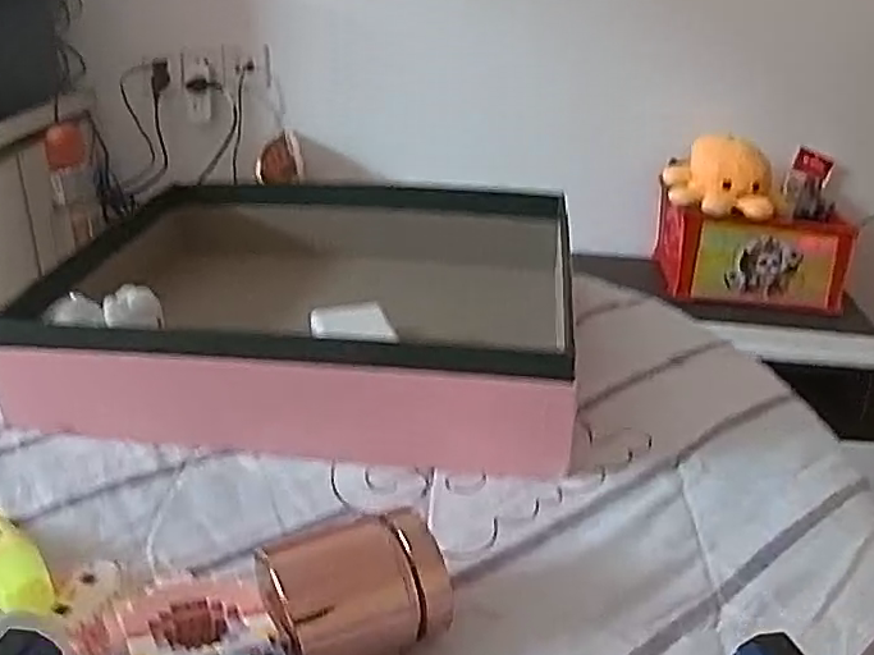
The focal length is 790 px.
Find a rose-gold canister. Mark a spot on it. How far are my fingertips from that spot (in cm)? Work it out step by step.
Where the fingertips would meet: at (397, 635), depth ≈ 12.9 cm
Rose-gold canister: at (358, 589), depth ≈ 23.3 cm
Ahead = object depth - fingertip depth = 23.3 - 12.9 = 10.4 cm
Right of the fingertips ≈ -1.1 cm
Down from the fingertips ≈ 1.5 cm
Total distance = √(ahead² + right² + down²) = √(10.4² + (-1.1)² + 1.5²) = 10.6 cm
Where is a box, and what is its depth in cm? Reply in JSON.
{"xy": [714, 259], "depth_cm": 120.1}
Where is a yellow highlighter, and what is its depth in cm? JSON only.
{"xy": [4, 566], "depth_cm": 23.7}
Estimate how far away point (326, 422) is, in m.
0.335
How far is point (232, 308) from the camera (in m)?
0.470
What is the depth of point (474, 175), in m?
1.395
